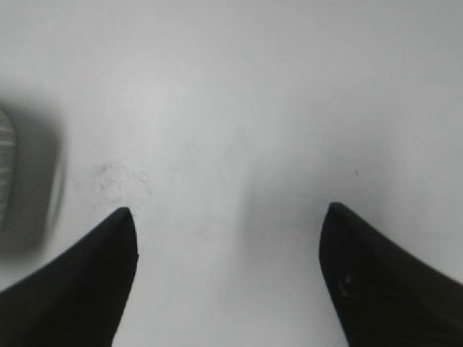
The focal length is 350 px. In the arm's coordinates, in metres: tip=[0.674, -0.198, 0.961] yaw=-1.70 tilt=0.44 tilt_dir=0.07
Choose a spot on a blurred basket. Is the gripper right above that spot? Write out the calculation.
Blurred basket: pixel (6, 167)
Where the gripper would land: (244, 193)
Error right in the image ≈ -0.188 m
Error up in the image ≈ 0.022 m
Image right, in the arm's axes = (cos(yaw), sin(yaw)) = (cos(-1.70), sin(-1.70)) = (-0.129, -0.992)
Image up, in the arm's axes = (-sin(yaw), cos(yaw)) = (0.992, -0.129)
Move = error right * image right + error up * image up = -0.188 * (-0.129, -0.992) + 0.022 * (0.992, -0.129) = (0.046, 0.184) m
Goal = tip + move = (0.674, -0.198) + (0.046, 0.184) = (0.720, -0.014) m
Length of the move = sqrt(0.046^2 + 0.184^2) = 0.190 m
Lined up (within 0.02 m)? 0.190 >= 0.02, so no
